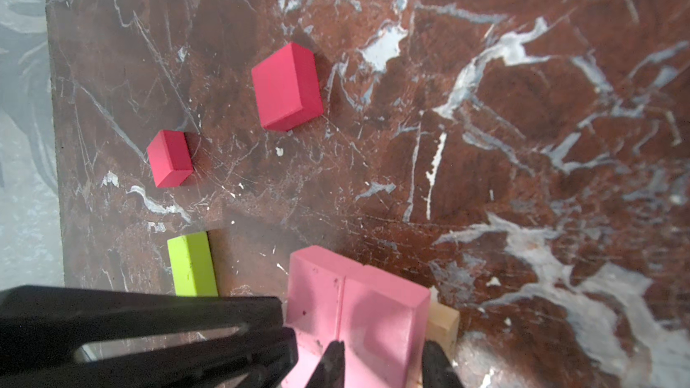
> Ranked by vertical place in the image, with rank 1 nearest the top edge, which of the gripped lime-green bar or the red cube at (283, 76) has the higher-numbered rank?
the gripped lime-green bar
> If you crop this photo from the top edge downward, is the red cube at (283, 76) the last of the two to be cut away, compared with the gripped lime-green bar?
no
> Does the left side of the frame lie nearer to the gripped lime-green bar than the right side does?
yes
> Someone who gets it wrong says the gripped lime-green bar is on which side of the gripper in the camera view, left or right?
right
> If the camera fired its flash, would the gripped lime-green bar catch less of that light than the red cube at (283, 76)?
yes
